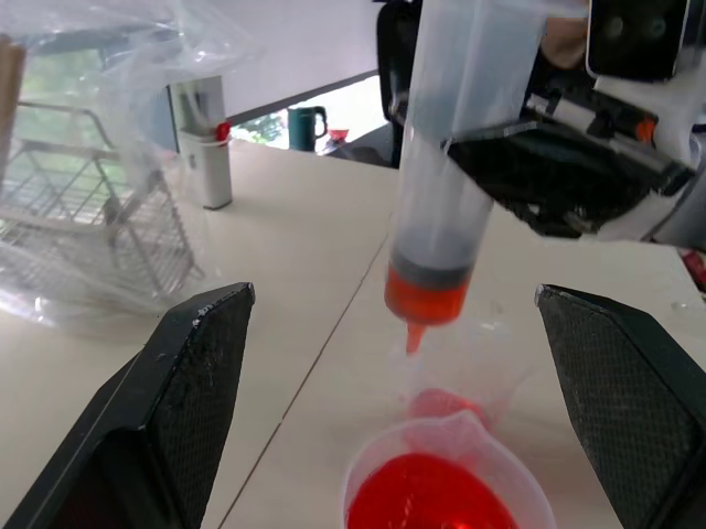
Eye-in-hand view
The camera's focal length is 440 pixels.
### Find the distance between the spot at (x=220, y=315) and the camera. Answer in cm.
Approximately 8 centimeters.

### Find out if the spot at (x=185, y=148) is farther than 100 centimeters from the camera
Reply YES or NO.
NO

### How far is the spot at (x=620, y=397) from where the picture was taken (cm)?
The camera is 7 centimeters from the spot at (x=620, y=397).

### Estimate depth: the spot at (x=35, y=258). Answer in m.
It's roughly 0.32 meters from the lens.

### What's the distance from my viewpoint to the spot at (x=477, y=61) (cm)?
The camera is 14 centimeters from the spot at (x=477, y=61).

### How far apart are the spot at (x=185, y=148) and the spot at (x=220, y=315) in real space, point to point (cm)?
I get 54 centimeters.

